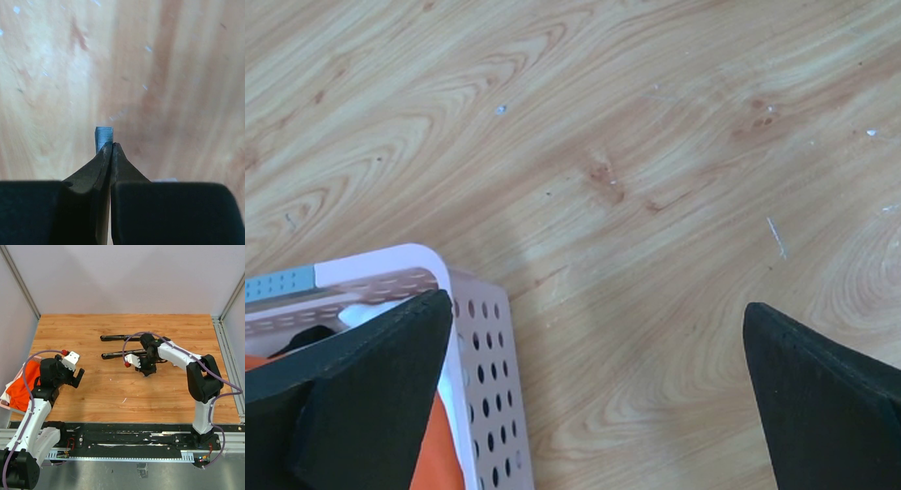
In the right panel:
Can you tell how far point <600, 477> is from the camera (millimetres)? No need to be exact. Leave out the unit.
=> 263
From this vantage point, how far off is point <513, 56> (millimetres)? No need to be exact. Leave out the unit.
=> 314
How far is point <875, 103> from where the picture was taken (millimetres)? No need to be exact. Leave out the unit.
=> 250
